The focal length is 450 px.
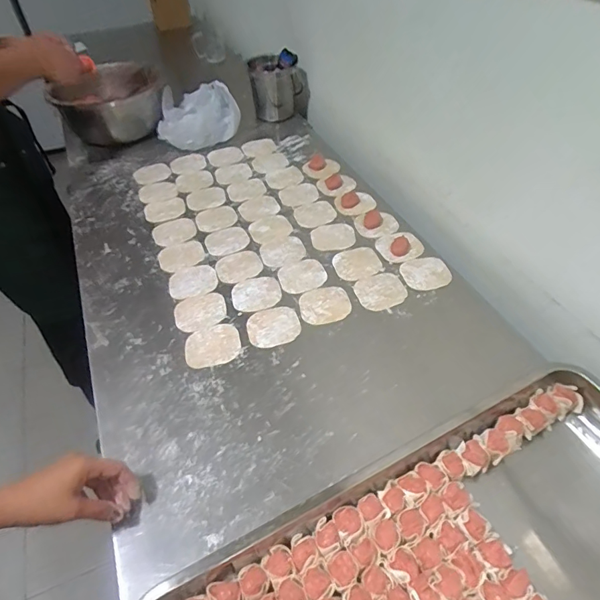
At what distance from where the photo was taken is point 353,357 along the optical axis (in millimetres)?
652

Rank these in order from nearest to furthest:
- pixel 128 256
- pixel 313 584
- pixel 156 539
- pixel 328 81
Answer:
pixel 313 584, pixel 156 539, pixel 128 256, pixel 328 81

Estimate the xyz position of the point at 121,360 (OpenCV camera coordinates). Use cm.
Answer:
(-26.9, 9.1, 67.3)

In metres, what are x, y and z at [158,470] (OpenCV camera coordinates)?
(-0.175, 0.210, 0.551)

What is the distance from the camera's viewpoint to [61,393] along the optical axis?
2.02m

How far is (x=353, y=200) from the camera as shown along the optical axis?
91.5cm

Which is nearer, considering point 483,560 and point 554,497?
point 483,560

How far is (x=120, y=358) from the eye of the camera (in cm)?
67.9

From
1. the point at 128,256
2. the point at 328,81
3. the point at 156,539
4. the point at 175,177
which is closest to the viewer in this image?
the point at 156,539

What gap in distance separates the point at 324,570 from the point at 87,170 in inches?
39.95

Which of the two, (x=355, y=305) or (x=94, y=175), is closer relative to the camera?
(x=355, y=305)

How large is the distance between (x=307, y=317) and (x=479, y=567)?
1.298ft

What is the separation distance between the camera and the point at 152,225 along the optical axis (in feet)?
2.91

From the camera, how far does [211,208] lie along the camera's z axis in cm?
92.9

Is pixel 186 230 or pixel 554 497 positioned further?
pixel 186 230

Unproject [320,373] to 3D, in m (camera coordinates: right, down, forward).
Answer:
(0.029, 0.105, 0.638)

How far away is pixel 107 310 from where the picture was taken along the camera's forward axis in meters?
0.75

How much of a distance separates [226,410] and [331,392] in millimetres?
145

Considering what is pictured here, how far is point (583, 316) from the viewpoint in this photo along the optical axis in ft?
1.98

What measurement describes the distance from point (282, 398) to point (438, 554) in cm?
26.2

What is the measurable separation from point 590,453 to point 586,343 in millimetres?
147

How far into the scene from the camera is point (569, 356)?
620mm

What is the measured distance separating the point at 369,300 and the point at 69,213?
0.70 meters
